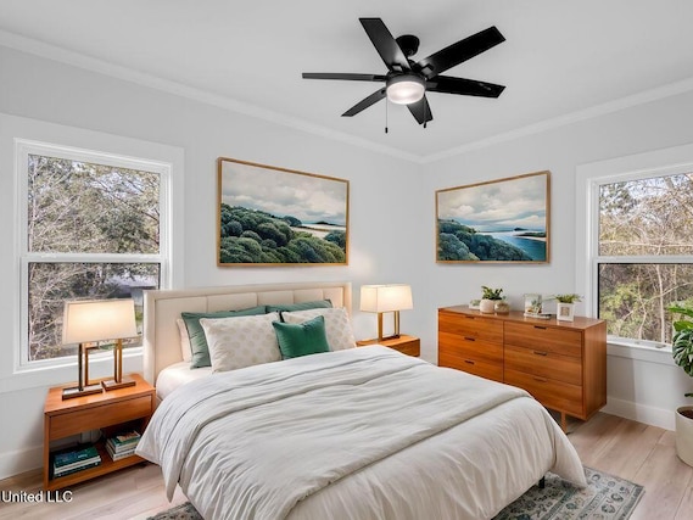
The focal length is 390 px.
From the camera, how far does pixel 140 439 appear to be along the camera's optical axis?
2.43 m

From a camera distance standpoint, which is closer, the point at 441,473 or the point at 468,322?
the point at 441,473

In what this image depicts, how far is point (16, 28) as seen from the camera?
2.32 meters

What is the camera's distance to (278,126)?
11.8 ft

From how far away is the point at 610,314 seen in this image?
3397 millimetres

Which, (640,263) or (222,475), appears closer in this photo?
(222,475)

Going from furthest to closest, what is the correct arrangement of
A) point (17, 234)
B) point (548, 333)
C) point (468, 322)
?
point (468, 322)
point (548, 333)
point (17, 234)

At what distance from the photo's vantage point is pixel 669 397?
3010 millimetres

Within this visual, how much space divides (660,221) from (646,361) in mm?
1144

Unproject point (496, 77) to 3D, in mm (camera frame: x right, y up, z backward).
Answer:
(1073, 1306, -2786)

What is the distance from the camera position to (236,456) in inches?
61.1

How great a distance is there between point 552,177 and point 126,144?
3.61 metres

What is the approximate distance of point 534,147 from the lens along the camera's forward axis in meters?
3.79

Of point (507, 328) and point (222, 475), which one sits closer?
point (222, 475)

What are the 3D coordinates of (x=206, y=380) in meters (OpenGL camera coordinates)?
(-0.81, -0.70, -2.28)

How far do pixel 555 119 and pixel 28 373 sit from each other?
4.52 m

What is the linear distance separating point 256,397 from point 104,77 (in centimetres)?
241

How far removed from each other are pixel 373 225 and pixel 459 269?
1115 millimetres

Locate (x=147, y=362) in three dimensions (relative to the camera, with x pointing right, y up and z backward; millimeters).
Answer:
(-1410, -728, -2817)

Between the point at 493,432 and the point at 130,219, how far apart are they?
109 inches

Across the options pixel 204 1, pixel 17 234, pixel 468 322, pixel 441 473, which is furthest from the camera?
pixel 468 322

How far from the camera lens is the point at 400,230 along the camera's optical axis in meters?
4.67

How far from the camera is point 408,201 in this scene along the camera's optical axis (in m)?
4.77
